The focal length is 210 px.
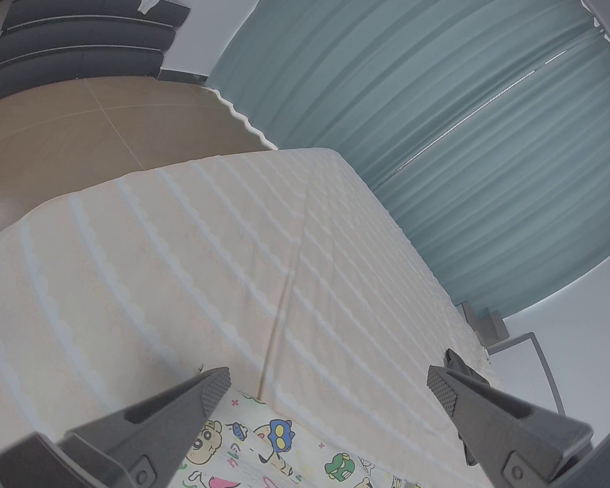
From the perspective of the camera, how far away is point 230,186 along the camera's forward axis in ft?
1.388

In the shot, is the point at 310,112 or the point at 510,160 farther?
the point at 310,112

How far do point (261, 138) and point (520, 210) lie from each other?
2.055m

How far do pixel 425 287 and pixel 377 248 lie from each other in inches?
16.14

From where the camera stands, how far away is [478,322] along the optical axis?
1.516m

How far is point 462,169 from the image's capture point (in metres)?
1.129

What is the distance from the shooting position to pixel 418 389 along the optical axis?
0.433 m

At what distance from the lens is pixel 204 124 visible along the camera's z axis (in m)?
1.304

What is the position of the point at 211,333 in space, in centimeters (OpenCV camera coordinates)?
(-11.8, 10.8, 23.8)

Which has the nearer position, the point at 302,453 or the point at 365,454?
the point at 302,453

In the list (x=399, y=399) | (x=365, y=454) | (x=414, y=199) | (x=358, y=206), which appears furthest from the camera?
(x=414, y=199)

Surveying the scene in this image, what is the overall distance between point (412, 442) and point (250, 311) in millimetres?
462

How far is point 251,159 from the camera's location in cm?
53.9

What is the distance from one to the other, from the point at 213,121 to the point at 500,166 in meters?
2.000

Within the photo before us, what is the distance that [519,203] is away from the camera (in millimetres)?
1014

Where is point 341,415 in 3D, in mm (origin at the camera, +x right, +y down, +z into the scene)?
(53, 272, 269)

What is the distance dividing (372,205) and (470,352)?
1051 millimetres

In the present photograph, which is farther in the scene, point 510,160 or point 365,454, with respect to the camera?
point 510,160

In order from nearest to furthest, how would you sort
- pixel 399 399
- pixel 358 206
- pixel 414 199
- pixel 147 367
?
pixel 147 367, pixel 399 399, pixel 358 206, pixel 414 199

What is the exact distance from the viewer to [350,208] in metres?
0.788

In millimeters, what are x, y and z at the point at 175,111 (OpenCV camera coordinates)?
(-855, -868, 1166)

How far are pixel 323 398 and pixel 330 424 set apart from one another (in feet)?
0.137

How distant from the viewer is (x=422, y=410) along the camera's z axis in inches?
15.44
